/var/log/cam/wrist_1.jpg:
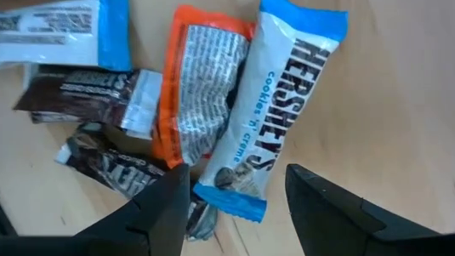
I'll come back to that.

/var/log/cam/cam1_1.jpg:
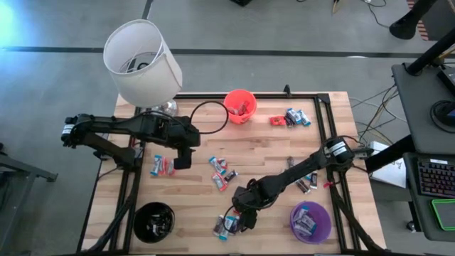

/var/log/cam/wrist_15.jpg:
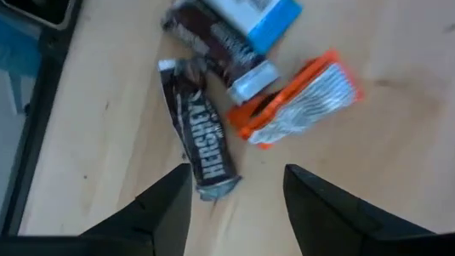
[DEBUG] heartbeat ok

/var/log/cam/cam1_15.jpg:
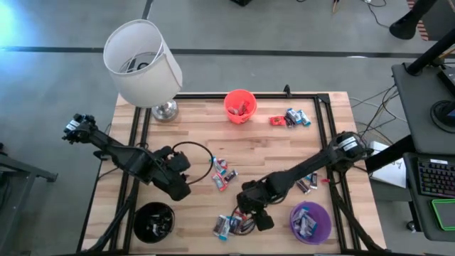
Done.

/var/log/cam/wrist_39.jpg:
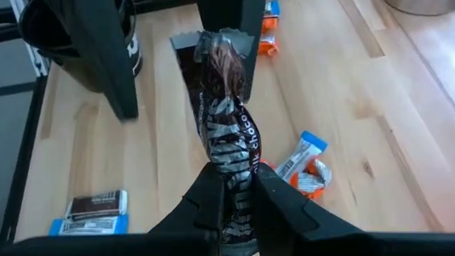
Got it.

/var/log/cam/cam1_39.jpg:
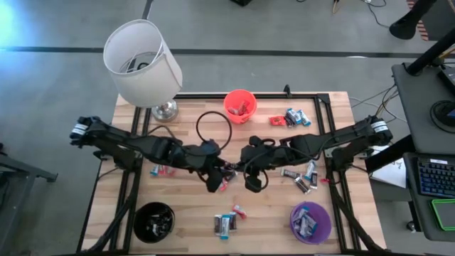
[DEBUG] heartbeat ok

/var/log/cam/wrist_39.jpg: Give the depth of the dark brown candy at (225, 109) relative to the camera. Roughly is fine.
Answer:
Approximately 94 millimetres.
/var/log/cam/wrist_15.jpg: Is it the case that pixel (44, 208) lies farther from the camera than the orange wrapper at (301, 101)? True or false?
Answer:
true
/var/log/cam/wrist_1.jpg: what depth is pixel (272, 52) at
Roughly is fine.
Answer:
97 millimetres, roughly.
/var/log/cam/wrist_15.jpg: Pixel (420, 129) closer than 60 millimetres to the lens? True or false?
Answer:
false
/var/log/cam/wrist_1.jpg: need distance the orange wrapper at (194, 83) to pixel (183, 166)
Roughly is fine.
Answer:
Estimated: 31 millimetres.
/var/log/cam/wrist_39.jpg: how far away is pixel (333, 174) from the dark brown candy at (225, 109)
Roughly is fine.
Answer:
The distance is about 283 millimetres.
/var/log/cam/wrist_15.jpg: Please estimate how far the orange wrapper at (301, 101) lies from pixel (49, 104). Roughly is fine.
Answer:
Just about 171 millimetres.
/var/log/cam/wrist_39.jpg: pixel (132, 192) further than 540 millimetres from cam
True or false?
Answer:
false
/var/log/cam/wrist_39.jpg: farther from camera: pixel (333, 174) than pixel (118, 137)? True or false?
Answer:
false
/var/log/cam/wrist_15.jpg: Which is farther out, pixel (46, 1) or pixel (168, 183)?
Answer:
pixel (46, 1)
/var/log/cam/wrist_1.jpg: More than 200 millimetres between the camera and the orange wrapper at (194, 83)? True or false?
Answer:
false
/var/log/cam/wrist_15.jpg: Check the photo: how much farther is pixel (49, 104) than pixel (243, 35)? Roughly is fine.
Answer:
Looks like 37 millimetres.
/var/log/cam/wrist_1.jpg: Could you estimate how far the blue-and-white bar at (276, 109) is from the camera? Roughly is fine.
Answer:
102 millimetres, roughly.
